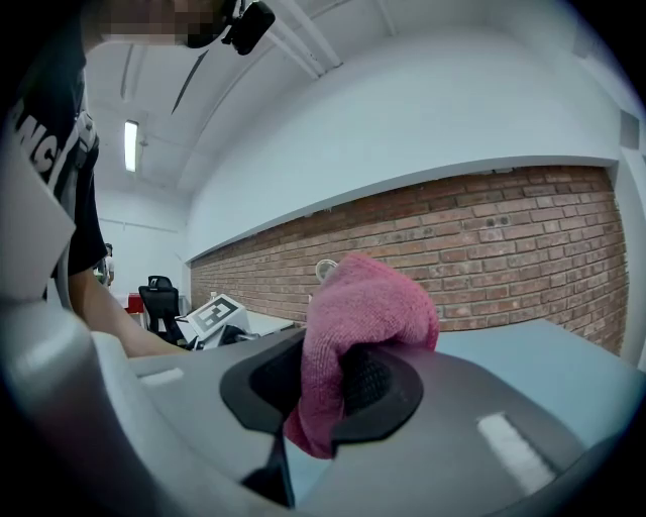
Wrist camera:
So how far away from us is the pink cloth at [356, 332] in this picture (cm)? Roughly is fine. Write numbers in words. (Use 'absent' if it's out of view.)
seven centimetres

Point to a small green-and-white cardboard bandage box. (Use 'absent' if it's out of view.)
absent

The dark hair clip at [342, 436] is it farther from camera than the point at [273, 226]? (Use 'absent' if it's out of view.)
absent

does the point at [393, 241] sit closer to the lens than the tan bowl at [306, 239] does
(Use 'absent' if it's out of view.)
absent

